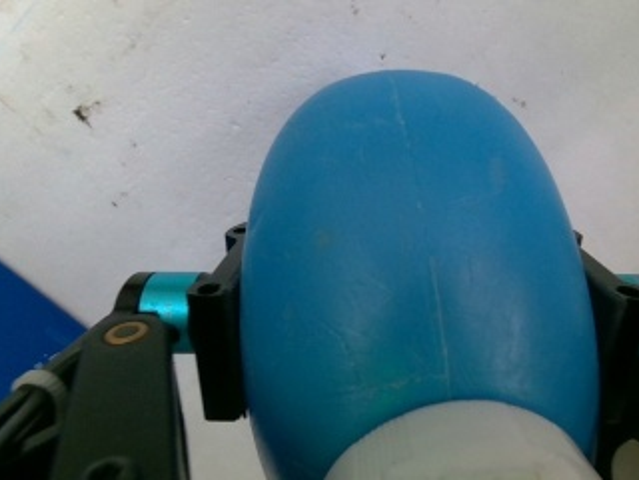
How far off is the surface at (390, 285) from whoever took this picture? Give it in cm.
6.7 cm.
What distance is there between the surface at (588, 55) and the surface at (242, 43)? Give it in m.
0.159 m.
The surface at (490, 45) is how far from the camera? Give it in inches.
7.5 in.
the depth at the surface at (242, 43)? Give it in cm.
19.6 cm.
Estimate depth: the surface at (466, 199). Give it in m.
0.071 m.
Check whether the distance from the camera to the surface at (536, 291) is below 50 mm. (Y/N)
N.
